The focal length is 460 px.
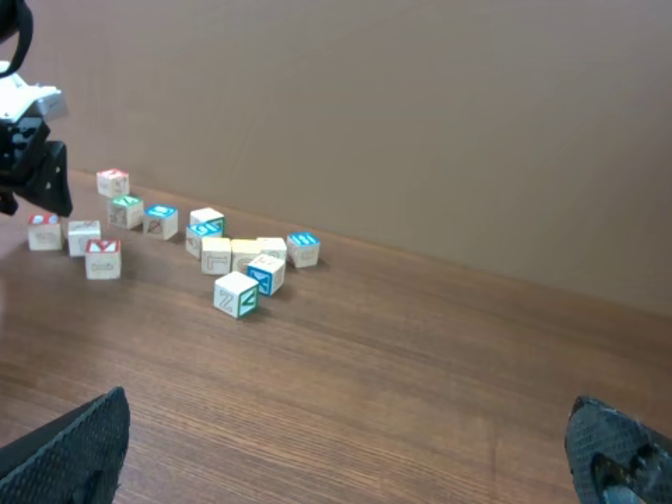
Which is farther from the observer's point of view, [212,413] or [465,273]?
[465,273]

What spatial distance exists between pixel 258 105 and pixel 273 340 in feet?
1.120

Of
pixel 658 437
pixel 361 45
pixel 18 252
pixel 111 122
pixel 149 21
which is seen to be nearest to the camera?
pixel 658 437

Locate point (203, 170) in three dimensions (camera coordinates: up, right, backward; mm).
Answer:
(119, -192, -666)

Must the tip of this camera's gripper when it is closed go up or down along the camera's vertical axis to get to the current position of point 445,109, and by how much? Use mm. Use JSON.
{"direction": "up", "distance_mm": 210}

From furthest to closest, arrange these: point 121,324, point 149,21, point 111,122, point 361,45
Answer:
point 111,122 → point 149,21 → point 361,45 → point 121,324

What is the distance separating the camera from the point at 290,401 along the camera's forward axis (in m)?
0.351

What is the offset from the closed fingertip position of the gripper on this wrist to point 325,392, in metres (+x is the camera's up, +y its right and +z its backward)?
(-0.078, -0.011, -0.270)

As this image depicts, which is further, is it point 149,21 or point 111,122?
point 111,122

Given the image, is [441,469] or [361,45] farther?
[361,45]

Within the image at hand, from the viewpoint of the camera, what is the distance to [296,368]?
1.264 feet

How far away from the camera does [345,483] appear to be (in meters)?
0.294

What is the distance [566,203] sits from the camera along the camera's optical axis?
569mm

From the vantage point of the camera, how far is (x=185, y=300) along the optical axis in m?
0.448

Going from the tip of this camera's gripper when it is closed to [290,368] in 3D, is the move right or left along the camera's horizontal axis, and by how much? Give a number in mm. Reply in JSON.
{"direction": "left", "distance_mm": 41}

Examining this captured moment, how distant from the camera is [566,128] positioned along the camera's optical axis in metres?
0.534

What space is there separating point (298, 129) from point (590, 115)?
0.359m

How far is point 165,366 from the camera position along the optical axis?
1.191 ft

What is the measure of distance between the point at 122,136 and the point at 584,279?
68.6cm

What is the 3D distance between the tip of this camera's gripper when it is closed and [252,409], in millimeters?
263

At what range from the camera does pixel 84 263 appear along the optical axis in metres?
0.475

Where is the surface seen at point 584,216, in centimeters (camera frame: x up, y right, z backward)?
(4.6, 31.8, -56.9)

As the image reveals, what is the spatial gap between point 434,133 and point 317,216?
0.199m

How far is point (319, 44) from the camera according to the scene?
0.561m

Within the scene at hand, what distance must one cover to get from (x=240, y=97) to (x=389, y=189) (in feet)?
0.774

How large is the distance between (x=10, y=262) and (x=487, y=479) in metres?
0.477

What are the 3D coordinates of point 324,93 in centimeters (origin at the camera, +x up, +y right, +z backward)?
(20.4, -1.5, -58.4)
